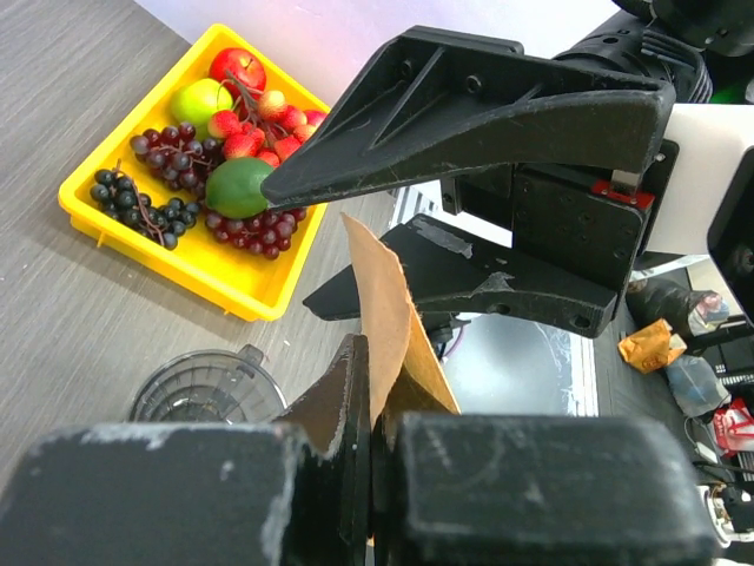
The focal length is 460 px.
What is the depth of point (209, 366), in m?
0.314
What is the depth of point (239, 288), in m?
0.564
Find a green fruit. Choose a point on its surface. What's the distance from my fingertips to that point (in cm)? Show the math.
Where the fingertips would meet: at (367, 342), depth ~ 14.9 cm
Green fruit: at (233, 183), depth ~ 50.8 cm
Ahead = object depth - fingertip depth = 50.8 - 14.9 = 35.9 cm
Right of the fingertips ~ -15.5 cm
Down from the fingertips ~ -13.0 cm
Total distance = sqrt(ahead**2 + right**2 + down**2) = sqrt(35.9**2 + (-15.5)**2 + (-13.0)**2) = 41.2 cm
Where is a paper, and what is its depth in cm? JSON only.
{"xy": [402, 353], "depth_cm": 10.3}
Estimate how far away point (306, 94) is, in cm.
69.2
